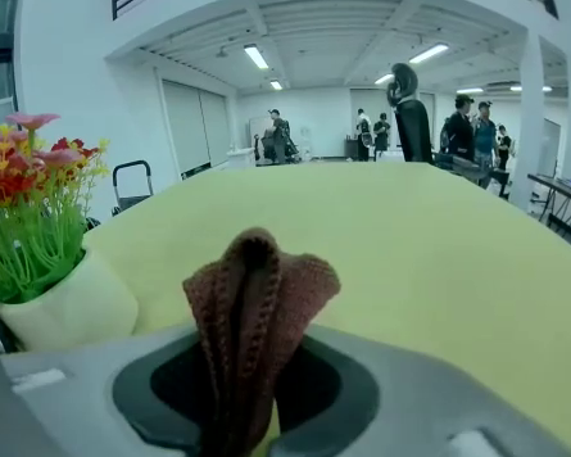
Answer this for the image: the spot at pixel (281, 67) closer to the camera than the spot at pixel (261, 333)? Return a boolean.

false

How far away does the spot at pixel (249, 40) sit from the point where this was shot?

8.0 ft

Range to the spot at pixel (159, 82)?

7.9 ft

How far is the spot at pixel (143, 265) located from the spot at pixel (288, 43)?

14.1 ft

